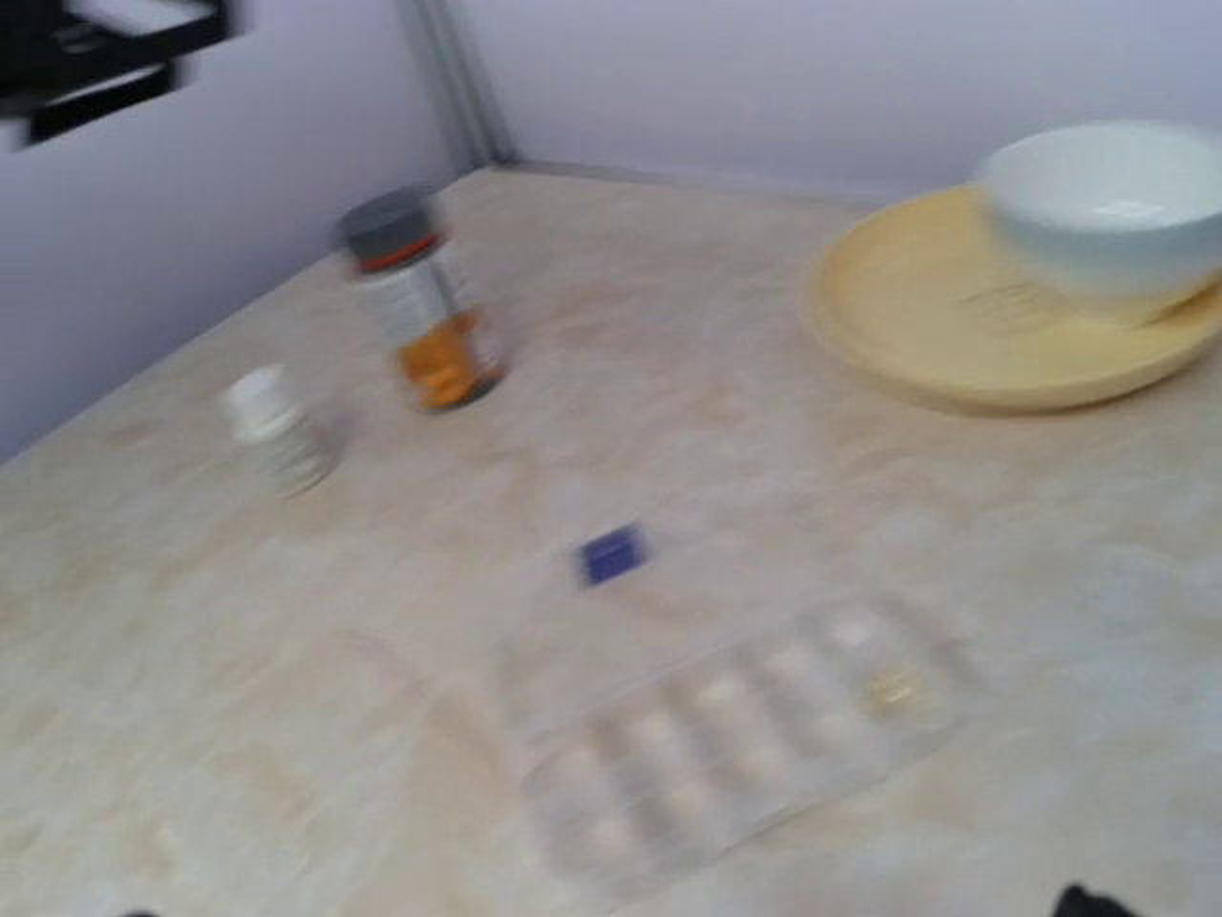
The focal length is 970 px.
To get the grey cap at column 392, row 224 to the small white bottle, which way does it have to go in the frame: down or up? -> down
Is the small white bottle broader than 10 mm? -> Yes.
